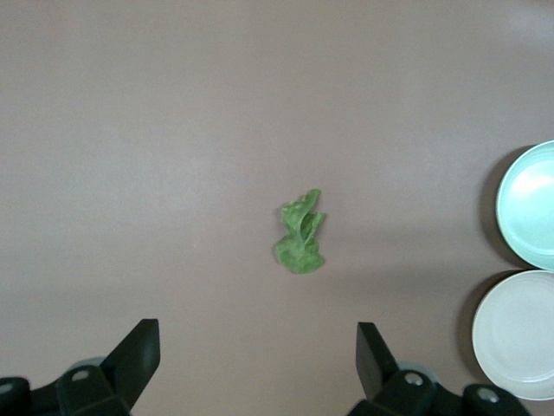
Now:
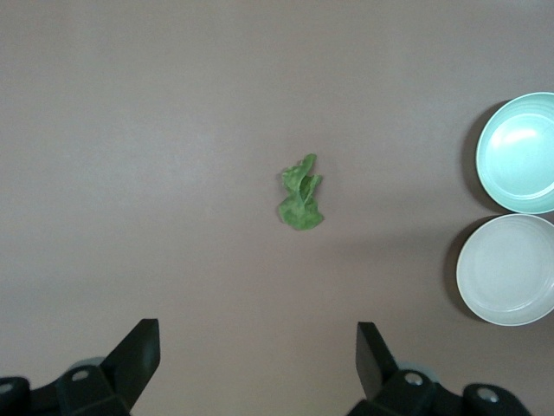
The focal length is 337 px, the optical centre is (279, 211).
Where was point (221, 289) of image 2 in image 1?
[203, 335]
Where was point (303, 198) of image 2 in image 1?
[303, 238]
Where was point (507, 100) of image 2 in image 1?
[532, 145]
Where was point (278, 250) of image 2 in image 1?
[271, 294]
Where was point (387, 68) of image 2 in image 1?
[402, 103]
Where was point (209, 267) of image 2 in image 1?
[191, 308]
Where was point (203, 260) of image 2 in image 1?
[186, 300]
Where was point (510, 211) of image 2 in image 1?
[533, 267]
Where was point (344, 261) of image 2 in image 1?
[346, 311]
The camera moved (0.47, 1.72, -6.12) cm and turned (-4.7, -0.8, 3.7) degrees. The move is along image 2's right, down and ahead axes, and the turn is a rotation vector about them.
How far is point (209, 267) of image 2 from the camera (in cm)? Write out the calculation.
Same point in image 1: (191, 308)
Lens distortion: small
With the camera's turn undone = (191, 308) rotated by (4.7, 0.8, -3.7) degrees = (203, 284)
Parallax in y = 284 - 267 = 17 px
Pixels from centre = 284 - 211 = 73 px
Depth = (focal length * move down - pixels from centre * move ahead) / parallax = (337 * 1.72 - 73 * (-6.12)) / 17 = (579.64 - (-446.76)) / 17 = 1026.4 / 17 = 60.4 cm
